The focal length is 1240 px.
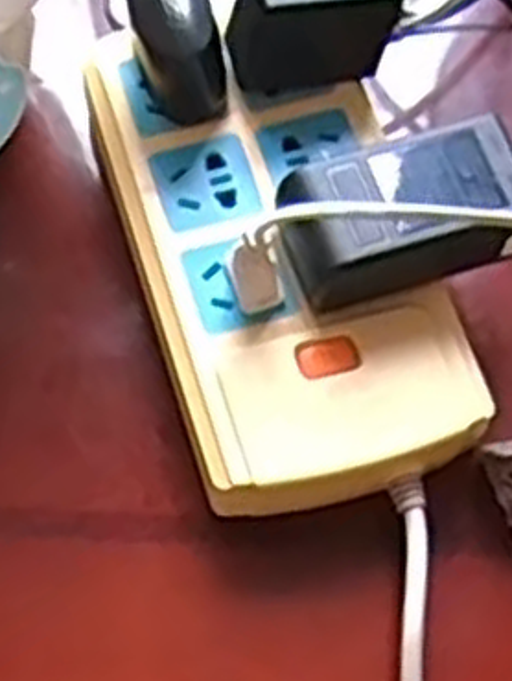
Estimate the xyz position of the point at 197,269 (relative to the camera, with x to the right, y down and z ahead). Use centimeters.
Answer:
(-2.1, -2.5, 45.4)

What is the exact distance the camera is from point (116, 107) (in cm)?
48.0

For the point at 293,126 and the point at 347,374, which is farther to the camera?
the point at 293,126

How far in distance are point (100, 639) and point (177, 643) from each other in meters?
0.028

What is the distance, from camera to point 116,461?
0.457m

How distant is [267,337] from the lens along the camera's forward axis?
1.454 feet

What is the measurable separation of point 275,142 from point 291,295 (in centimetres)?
6.6

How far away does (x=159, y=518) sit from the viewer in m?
0.449

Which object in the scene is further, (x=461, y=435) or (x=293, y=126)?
(x=293, y=126)

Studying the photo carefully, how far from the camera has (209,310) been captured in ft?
1.466

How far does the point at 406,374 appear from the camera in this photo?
435mm

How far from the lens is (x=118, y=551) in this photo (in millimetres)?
445

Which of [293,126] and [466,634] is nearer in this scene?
[466,634]

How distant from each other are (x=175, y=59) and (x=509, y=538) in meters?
0.210

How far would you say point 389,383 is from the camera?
43.3 centimetres

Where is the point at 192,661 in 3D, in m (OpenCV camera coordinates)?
(-0.022, 0.114, 0.430)

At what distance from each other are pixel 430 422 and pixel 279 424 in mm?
52

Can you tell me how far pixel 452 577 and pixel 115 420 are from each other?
0.136m

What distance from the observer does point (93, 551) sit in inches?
17.49

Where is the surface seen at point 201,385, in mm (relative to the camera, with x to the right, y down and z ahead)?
(-19, 16, 434)

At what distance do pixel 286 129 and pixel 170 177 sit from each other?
0.049 metres
